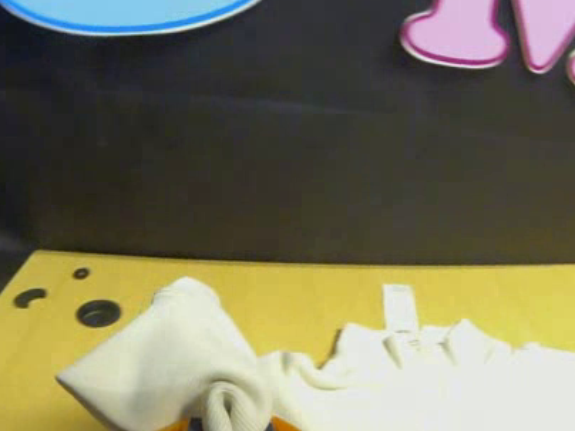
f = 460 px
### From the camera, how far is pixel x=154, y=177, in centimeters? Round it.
Looks like 48 cm.

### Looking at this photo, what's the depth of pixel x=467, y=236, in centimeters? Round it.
Pixel x=467, y=236 sits about 57 cm away.

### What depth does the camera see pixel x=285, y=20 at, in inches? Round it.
Approximately 15 in.

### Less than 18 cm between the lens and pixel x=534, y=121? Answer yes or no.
No.

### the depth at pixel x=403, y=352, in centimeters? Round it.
Its depth is about 44 cm.

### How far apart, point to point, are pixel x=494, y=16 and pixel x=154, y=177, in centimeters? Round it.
Estimated: 41 cm.

